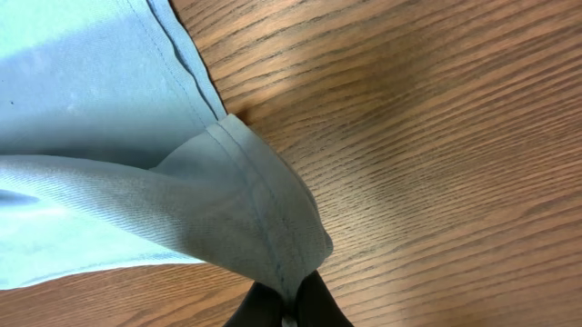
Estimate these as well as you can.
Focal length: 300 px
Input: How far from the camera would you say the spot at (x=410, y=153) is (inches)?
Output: Around 6.7 inches.
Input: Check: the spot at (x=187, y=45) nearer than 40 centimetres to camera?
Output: Yes.
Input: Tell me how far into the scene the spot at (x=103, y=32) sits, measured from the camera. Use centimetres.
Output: Around 15.7 centimetres.
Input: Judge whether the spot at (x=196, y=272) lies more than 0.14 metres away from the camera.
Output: Yes.
